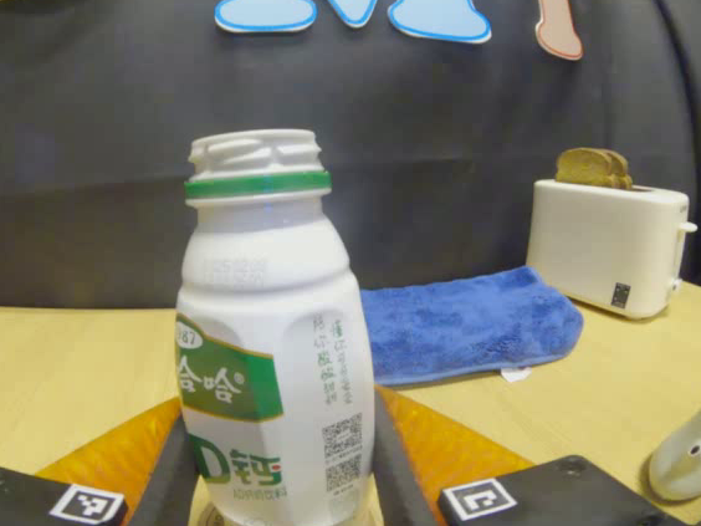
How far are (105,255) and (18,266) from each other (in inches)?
5.28

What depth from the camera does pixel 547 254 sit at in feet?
1.78

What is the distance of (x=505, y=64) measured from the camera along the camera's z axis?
501 mm

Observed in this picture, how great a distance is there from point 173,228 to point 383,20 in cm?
40.3

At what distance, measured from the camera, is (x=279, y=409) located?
90mm

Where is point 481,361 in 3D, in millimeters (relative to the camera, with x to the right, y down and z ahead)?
(124, 104, 348)

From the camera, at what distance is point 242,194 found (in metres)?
0.09

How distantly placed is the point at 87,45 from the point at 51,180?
19.3cm

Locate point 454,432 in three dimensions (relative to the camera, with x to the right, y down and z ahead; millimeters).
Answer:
(35, 60, 112)

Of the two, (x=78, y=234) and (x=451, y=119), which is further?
(x=451, y=119)

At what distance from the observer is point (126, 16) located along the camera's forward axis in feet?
1.06

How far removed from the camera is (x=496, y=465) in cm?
9.1

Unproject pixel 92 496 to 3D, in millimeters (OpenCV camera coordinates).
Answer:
(-54, 65, 63)

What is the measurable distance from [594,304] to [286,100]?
0.51 meters

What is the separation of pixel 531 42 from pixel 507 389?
572 millimetres

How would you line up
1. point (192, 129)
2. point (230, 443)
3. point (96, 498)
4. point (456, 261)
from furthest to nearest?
point (456, 261) → point (192, 129) → point (230, 443) → point (96, 498)

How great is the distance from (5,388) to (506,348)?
47.7 cm

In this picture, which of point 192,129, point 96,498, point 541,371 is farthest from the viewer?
point 192,129

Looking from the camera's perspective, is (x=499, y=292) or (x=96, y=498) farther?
(x=499, y=292)

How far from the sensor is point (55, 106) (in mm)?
330

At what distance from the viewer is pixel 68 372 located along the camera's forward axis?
0.30m

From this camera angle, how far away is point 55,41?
11.86 inches

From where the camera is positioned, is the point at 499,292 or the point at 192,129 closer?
the point at 192,129
